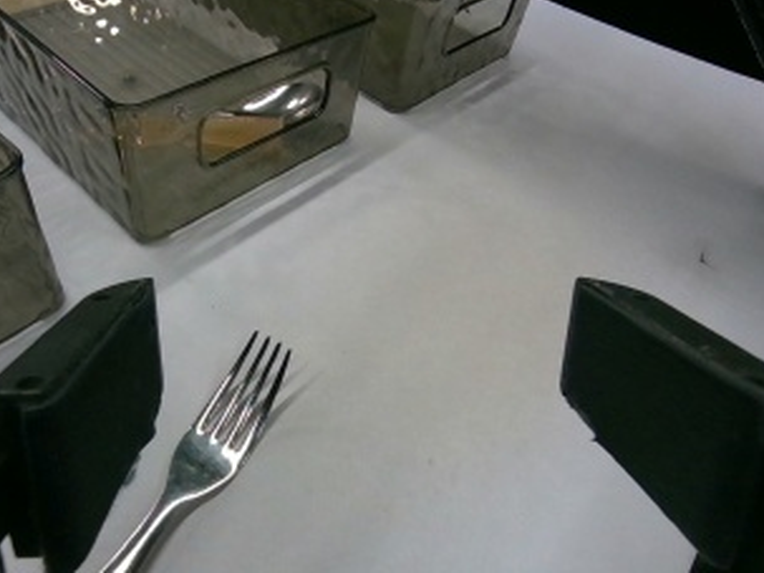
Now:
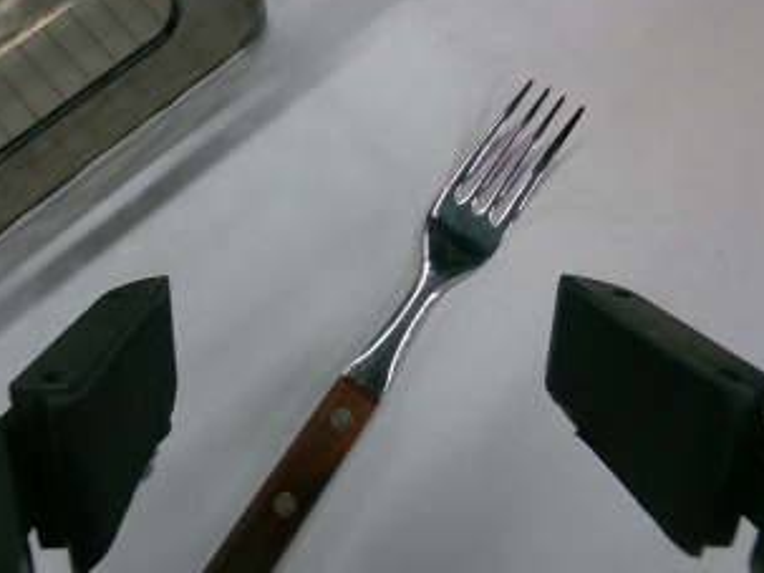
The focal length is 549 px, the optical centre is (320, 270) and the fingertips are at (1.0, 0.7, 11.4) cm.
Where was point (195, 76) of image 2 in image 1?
out of view
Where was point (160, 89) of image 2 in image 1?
out of view
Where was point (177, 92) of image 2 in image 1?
out of view
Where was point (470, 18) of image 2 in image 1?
[229, 293]
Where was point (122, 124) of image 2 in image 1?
out of view
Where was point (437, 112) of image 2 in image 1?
[195, 362]
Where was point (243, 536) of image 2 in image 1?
out of view
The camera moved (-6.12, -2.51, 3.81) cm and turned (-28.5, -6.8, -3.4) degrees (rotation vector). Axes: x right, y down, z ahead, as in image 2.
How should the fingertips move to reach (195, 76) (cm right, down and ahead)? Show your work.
In image 1: out of view, so can't triangulate
Depth: about 17.2 cm
Right of the camera = (x - centre x) * depth / focal length = (195 - 320) * 17.2 / 549 = -3.9 cm
Down from the camera = (y - centre y) * depth / focal length = (76 - 270) * 17.2 / 549 = -6.1 cm
Offset = (right, down, depth) - fingertips = (-3.9, -6.1, 17.2) - (1.0, 0.7, 11.4) = (-4.9, -6.8, 5.8) cm
Would closing now pinch that exact spot? no
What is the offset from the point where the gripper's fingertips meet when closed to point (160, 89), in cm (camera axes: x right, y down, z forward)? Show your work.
In image 1: out of view, so can't triangulate
Depth: about 16.4 cm
Right of the camera = (x - centre x) * depth / focal length = (160 - 320) * 16.4 / 549 = -4.8 cm
Down from the camera = (y - centre y) * depth / focal length = (89 - 270) * 16.4 / 549 = -5.4 cm
Offset = (right, down, depth) - fingertips = (-4.8, -5.4, 16.4) - (1.0, 0.7, 11.4) = (-5.8, -6.1, 5.0) cm
Would closing now pinch that exact spot? no
